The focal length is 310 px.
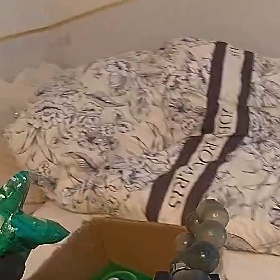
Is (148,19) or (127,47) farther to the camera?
(127,47)

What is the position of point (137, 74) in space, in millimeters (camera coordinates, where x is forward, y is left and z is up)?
(973, 13, 206)

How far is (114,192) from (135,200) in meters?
0.062

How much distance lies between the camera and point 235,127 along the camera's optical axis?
80.0cm

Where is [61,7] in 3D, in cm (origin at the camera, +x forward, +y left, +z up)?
(162.3, 45.8, 76.0)

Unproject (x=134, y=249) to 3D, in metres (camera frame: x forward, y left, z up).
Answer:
(0.469, 0.011, -0.169)

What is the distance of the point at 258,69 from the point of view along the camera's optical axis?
35.46 inches

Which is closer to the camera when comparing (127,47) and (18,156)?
(18,156)

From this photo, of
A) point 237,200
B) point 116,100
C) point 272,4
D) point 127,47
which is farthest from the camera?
point 127,47

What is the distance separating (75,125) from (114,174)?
0.229 m

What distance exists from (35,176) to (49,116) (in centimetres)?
18.3

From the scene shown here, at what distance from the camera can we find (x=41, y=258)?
66.6 cm

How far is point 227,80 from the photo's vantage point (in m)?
0.871

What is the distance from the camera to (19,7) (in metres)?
1.544

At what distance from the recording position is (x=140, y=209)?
0.666 m

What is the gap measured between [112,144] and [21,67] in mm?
947

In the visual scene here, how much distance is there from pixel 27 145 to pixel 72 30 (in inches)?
37.30

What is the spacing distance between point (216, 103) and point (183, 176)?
0.262m

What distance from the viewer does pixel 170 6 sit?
1302mm

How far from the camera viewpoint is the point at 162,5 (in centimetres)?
131.8

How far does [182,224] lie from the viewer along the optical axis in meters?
0.618

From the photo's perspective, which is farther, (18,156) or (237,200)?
(18,156)

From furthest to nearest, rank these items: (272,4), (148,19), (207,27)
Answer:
(148,19) > (207,27) > (272,4)
